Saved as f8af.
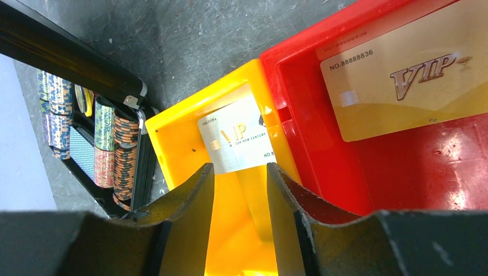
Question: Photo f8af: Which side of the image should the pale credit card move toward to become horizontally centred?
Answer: left

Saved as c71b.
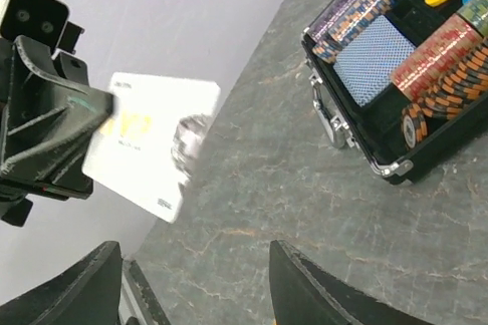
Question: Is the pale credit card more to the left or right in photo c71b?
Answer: left

